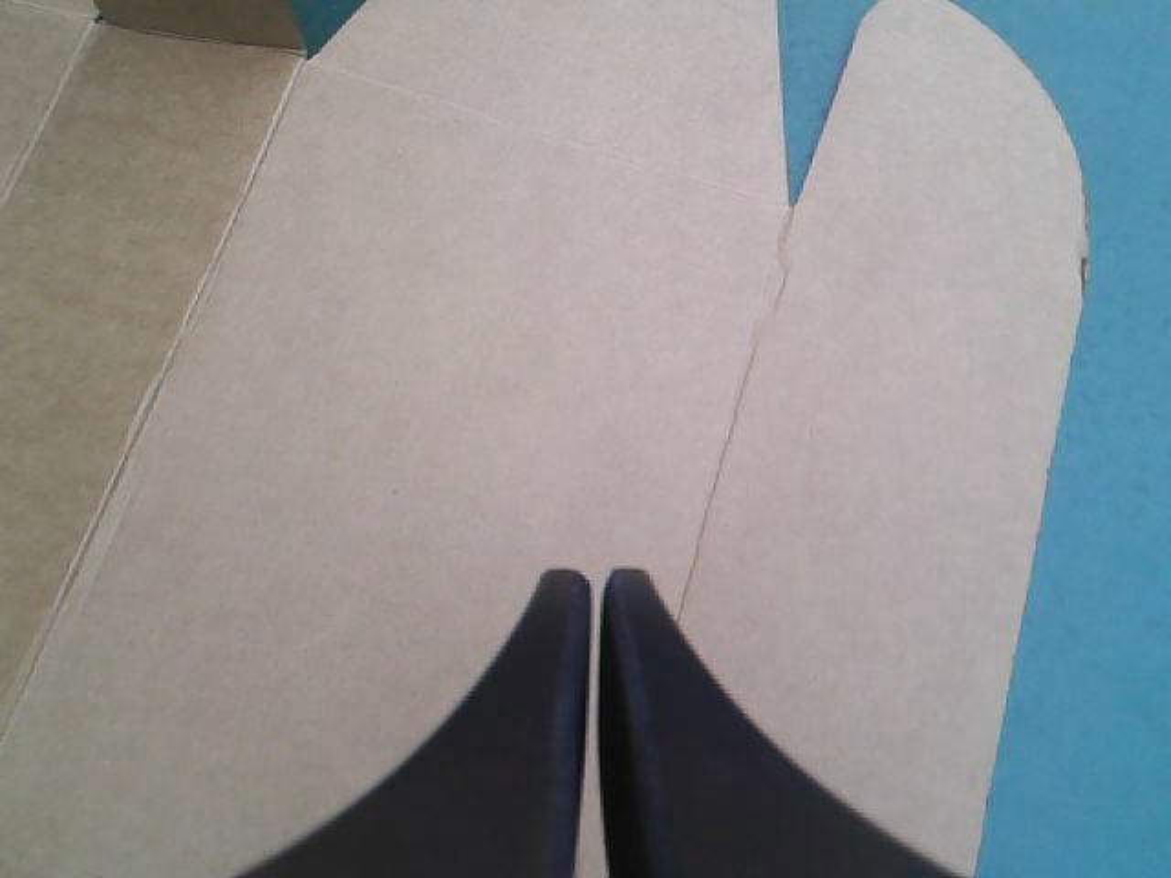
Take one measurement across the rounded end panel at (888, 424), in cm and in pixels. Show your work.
Actual size: about 9.7 cm
Endpoints: (746, 398), (1050, 455)
Apparent size = sqrt((1050 - 746)^2 + (455 - 398)^2) = 309 px
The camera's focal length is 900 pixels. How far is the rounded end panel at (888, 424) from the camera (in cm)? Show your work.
Distance from the camera = focal length * actual size / apparent size = 900 * 9.7 / 309 = 28.3 cm
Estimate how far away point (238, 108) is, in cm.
33.4
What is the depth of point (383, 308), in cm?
31.2
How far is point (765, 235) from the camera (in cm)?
31.4
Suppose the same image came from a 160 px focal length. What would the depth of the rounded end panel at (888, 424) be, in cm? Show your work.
Distance from the camera = focal length * actual size / apparent size = 160 * 9.7 / 309 = 5.0 cm
